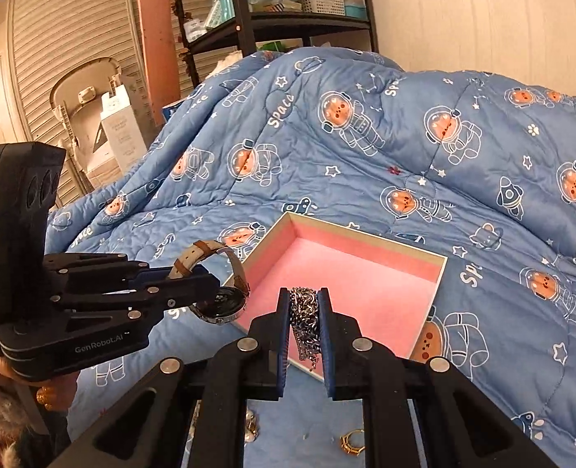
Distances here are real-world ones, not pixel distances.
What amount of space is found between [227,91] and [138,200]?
0.325m

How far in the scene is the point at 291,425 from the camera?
18.1 centimetres

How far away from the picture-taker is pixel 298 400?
0.200 m

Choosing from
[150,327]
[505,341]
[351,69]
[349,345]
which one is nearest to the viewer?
[349,345]

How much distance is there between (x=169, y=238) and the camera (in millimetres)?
425

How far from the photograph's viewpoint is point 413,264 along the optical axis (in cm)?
24.1

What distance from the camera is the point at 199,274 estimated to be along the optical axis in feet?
0.532

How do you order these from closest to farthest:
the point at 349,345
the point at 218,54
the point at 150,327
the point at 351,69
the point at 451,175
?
1. the point at 349,345
2. the point at 150,327
3. the point at 451,175
4. the point at 351,69
5. the point at 218,54

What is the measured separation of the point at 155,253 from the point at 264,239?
0.232 metres

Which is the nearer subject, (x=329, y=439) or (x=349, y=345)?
(x=349, y=345)

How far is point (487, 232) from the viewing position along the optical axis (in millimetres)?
292

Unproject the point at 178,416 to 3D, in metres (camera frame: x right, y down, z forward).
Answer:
(-0.033, 0.053, 0.054)

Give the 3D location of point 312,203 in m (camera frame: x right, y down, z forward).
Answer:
(0.041, -0.052, 0.427)

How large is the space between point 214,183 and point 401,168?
0.352 metres

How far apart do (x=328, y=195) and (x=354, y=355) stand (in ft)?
1.190

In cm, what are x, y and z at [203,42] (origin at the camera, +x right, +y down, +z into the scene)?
(-34.5, -74.7, 75.1)

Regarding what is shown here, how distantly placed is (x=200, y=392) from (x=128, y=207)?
56.3 centimetres

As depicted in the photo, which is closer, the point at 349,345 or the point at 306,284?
the point at 349,345

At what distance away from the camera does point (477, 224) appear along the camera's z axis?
30.6 centimetres

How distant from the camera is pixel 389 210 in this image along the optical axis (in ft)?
1.212

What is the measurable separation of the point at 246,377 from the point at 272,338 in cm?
2.0

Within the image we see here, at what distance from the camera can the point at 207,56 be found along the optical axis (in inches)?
51.09

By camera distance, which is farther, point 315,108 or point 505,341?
point 315,108
